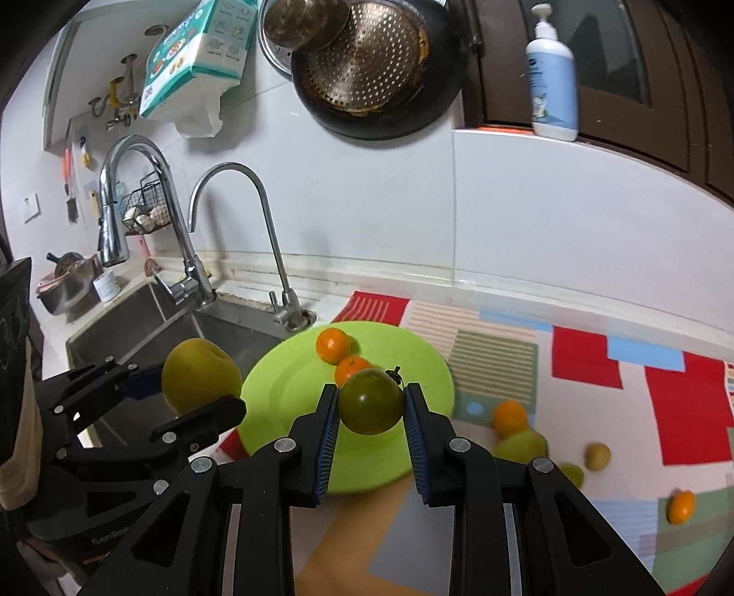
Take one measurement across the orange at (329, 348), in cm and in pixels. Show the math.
Actual size ≈ 4.0 cm
Edges: (320, 358), (345, 333)
Size in the image = √((345 - 320)² + (358 - 333)²) = 35 px
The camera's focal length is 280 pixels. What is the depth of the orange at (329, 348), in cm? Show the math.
Distance from the camera = focal length × actual size / size in the image = 280 × 4.0 / 35 = 32.0 cm
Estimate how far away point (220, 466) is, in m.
0.07
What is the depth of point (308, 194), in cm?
40.4
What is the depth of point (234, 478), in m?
0.07
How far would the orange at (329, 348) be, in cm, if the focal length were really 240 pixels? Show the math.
Distance from the camera = focal length × actual size / size in the image = 240 × 4.0 / 35 = 27.4 cm
